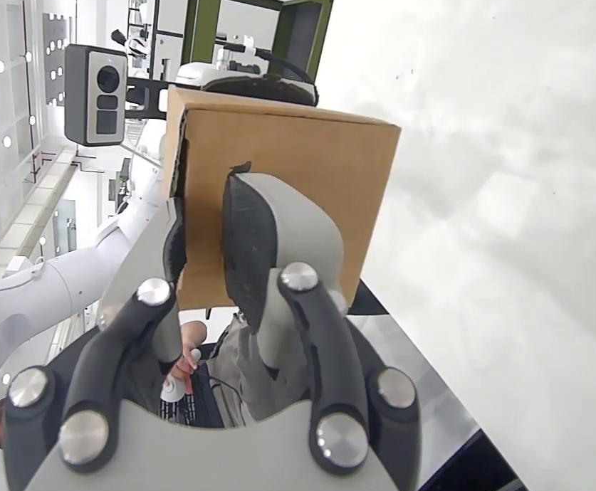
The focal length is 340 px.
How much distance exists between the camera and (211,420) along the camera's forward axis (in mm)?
757

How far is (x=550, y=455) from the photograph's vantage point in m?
0.275

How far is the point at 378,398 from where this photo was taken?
7.5 cm

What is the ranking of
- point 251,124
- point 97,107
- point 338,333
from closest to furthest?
point 338,333 < point 251,124 < point 97,107

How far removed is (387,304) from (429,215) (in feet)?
0.394

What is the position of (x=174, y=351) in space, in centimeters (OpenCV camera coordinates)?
(-3.2, 2.8, 8.8)

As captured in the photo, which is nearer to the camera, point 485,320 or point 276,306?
point 276,306

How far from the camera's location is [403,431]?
0.071 meters

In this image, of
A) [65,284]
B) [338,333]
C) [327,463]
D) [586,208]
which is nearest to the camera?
[327,463]

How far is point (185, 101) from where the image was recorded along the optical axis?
0.378 ft

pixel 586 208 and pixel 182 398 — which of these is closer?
pixel 586 208

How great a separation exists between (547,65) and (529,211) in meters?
0.107

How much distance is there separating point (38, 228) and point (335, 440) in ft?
18.035

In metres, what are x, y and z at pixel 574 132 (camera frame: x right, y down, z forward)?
(0.187, -0.076, 0.247)

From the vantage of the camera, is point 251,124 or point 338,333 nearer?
point 338,333

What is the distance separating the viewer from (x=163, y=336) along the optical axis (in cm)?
8.2

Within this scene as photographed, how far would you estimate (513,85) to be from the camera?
28.0 centimetres

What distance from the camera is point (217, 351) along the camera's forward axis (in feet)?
2.864

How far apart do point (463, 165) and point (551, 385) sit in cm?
18.3

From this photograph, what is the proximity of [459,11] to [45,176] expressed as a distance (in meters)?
6.019

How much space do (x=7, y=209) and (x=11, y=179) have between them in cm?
47.4

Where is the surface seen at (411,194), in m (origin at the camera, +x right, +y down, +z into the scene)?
(0.119, -0.057, 0.390)

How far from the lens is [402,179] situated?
0.399 meters
